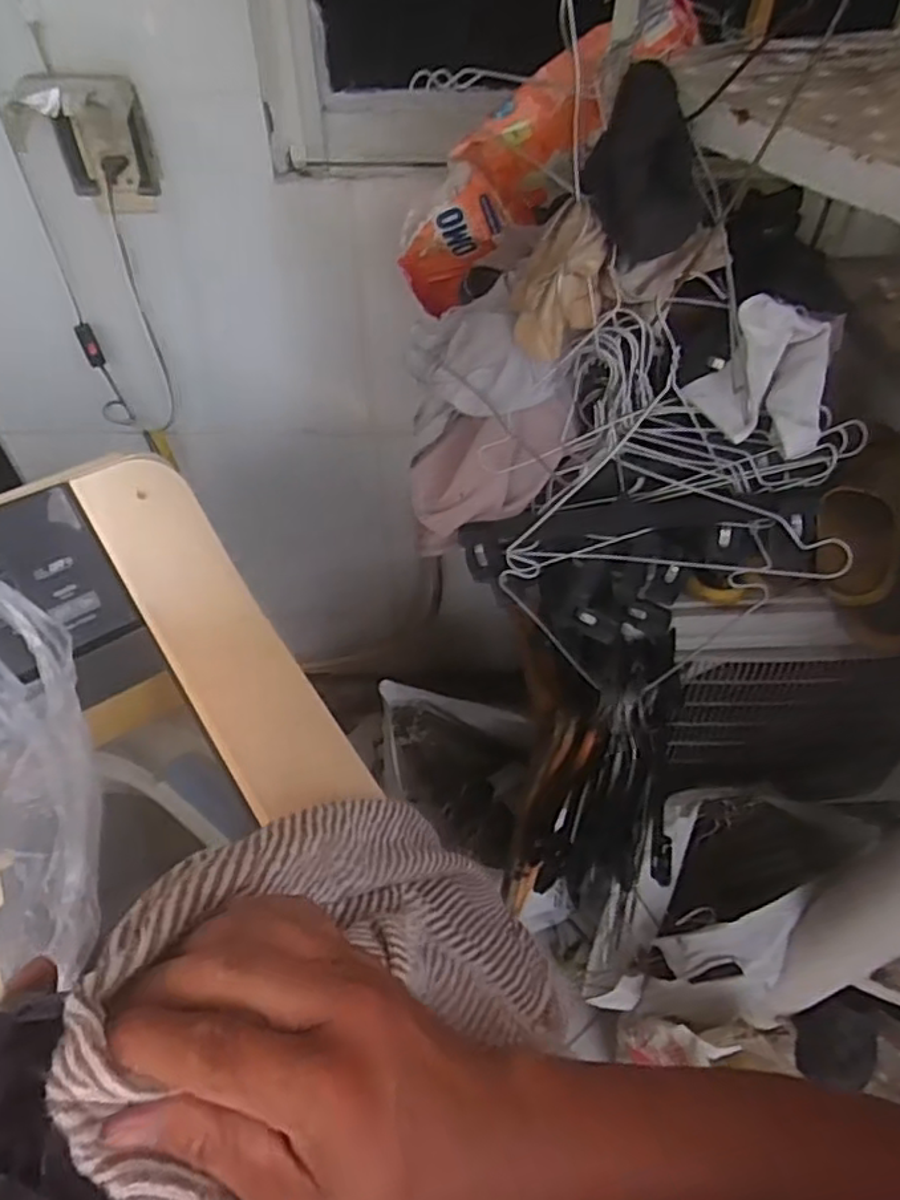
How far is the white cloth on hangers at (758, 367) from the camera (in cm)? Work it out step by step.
Opposite edges: (792, 305), (736, 444)
Physical size ~ 11.7 cm
Size in pixels = sqrt((792 - 736)**2 + (444 - 305)**2) = 150 px
Focal length ~ 760 px
Depth = focal length * physical size / size in pixels = 760 * 11.7 / 150 = 59.3 cm
